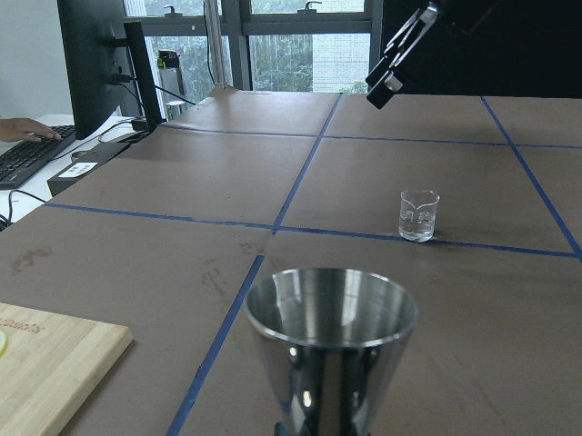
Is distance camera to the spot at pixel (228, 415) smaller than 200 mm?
No.

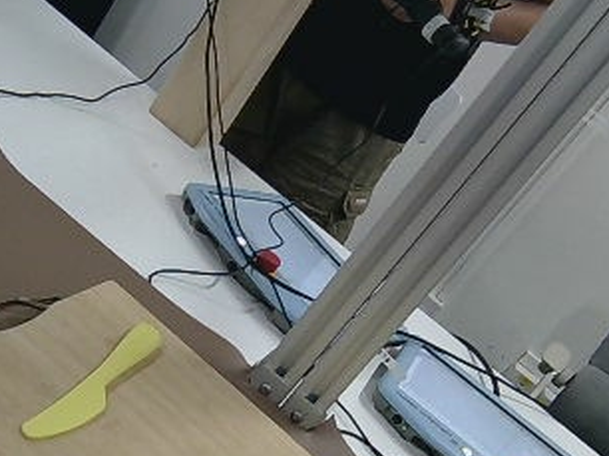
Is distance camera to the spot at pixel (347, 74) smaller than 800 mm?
No.

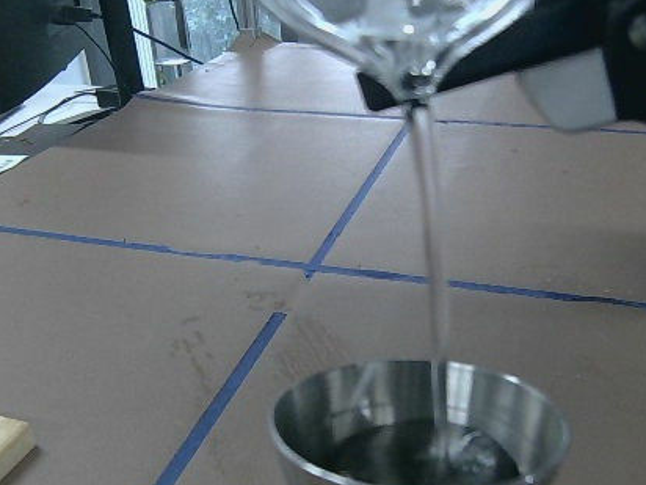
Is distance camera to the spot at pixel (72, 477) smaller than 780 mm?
Yes.

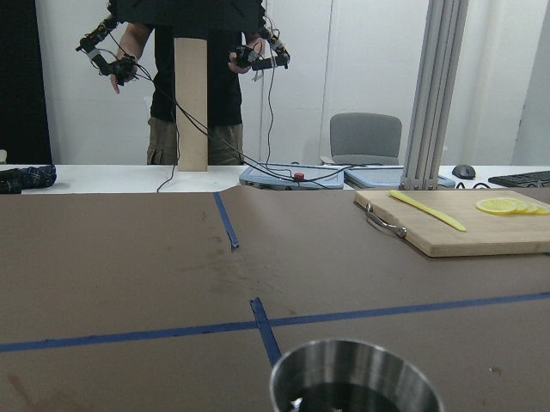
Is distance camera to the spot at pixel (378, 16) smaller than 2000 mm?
No.

